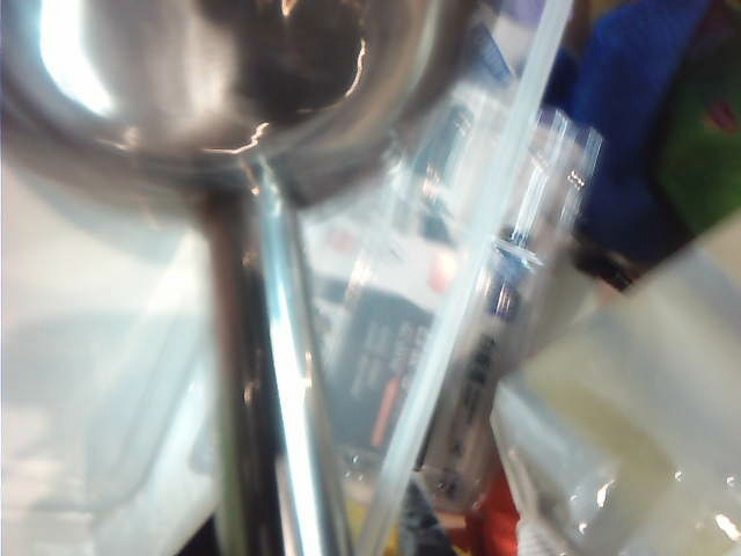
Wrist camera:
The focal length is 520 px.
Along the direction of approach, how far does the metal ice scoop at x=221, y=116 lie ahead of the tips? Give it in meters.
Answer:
About 0.096m along the axis.
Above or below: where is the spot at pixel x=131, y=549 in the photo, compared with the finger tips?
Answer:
The spot at pixel x=131, y=549 appears below the finger tips in the photo.
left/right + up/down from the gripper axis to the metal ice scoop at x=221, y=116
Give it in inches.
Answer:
Move 1.6in left and 1.6in up.
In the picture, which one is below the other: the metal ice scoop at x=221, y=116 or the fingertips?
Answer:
In the picture, the fingertips are below the metal ice scoop at x=221, y=116.
